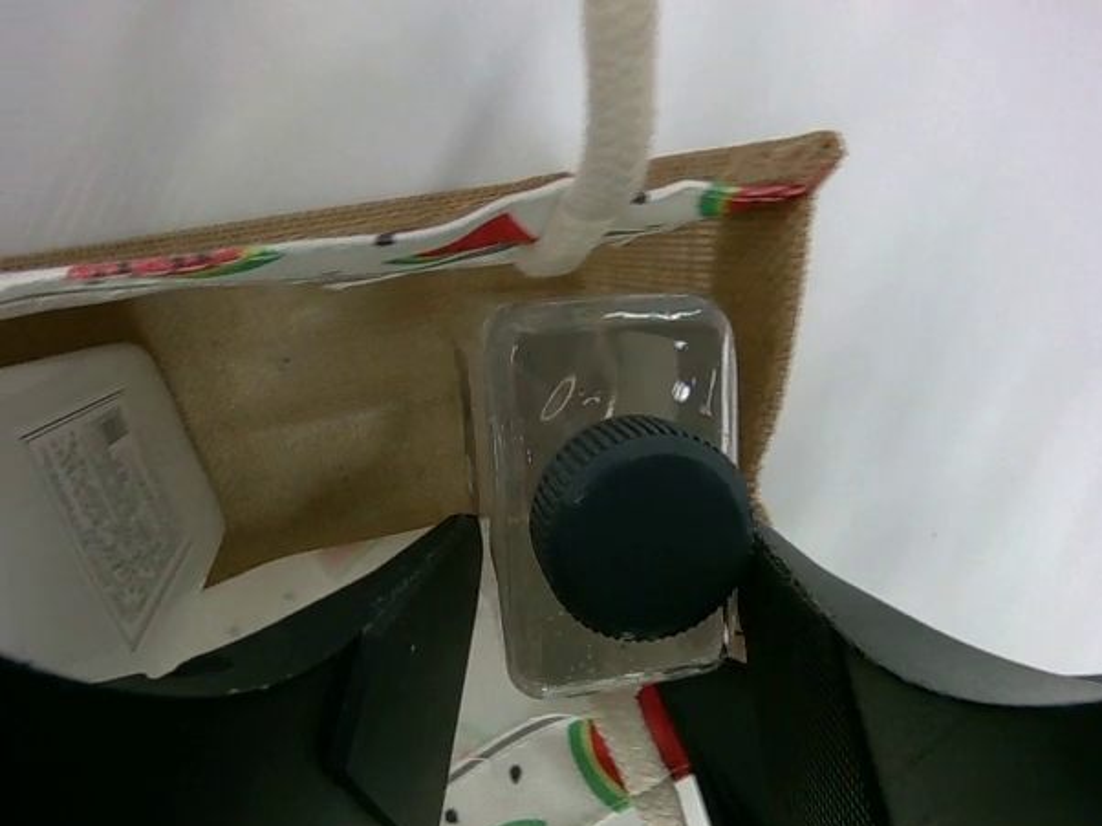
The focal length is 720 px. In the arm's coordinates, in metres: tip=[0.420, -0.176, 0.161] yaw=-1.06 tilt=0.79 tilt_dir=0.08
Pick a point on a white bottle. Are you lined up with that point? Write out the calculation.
White bottle: pixel (112, 522)
Where the gripper would land if lowered vertically: (599, 532)
Gap right in the image ~ -0.097 m
Gap up in the image ~ 0.001 m
Image right, in the arm's axes = (cos(yaw), sin(yaw)) = (cos(-1.06), sin(-1.06)) = (0.489, -0.872)
Image up, in the arm's axes = (-sin(yaw), cos(yaw)) = (0.872, 0.489)
Move = gap right * image right + gap up * image up = -0.097 * (0.489, -0.872) + 0.001 * (0.872, 0.489) = (-0.047, 0.085) m
Goal = tip + move = (0.420, -0.176) + (-0.047, 0.085) = (0.373, -0.091) m
Length of the move = sqrt((-0.047)**2 + 0.085**2) = 0.097 m
Lined up (within 0.02 m)? 0.097 >= 0.02, so no
